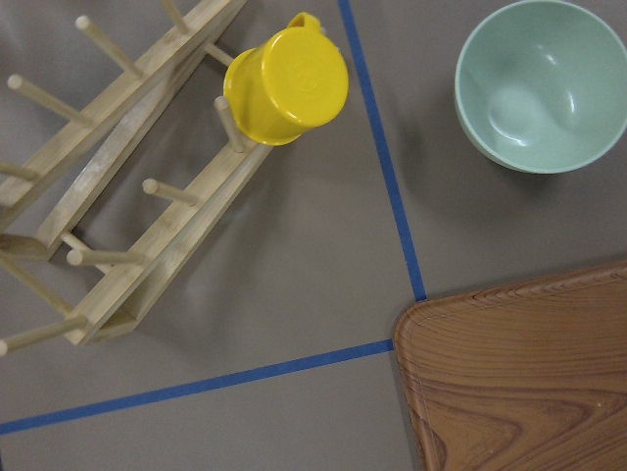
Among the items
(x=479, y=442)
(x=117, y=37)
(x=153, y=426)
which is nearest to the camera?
(x=479, y=442)

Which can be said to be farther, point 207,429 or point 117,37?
point 117,37

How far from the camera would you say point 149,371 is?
1.325ft

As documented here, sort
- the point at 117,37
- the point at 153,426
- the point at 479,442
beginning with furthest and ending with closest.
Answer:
the point at 117,37
the point at 153,426
the point at 479,442

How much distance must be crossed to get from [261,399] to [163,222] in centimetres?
17.6

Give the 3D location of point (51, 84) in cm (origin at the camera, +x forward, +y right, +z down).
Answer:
(42.7, -24.7, -14.4)

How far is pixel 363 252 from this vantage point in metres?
0.402

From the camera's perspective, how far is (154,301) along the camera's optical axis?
0.397m

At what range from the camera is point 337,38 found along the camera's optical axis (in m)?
0.415

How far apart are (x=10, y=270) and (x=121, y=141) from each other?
138mm

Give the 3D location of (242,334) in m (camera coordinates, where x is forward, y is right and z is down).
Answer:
(0.402, -0.063, 0.085)

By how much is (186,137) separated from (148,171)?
0.152ft

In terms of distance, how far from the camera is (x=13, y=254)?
0.360 meters

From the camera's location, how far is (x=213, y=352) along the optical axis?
1.319 feet

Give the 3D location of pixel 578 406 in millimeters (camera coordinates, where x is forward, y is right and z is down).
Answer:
(372, 217, 138)

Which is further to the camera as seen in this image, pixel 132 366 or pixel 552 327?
pixel 132 366

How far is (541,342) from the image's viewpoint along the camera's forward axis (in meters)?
0.376

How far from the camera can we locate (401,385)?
0.391 m

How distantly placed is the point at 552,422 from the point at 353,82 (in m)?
0.334

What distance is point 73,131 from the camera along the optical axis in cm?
35.0

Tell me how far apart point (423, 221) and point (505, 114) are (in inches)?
4.61

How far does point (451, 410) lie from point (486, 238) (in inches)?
5.82
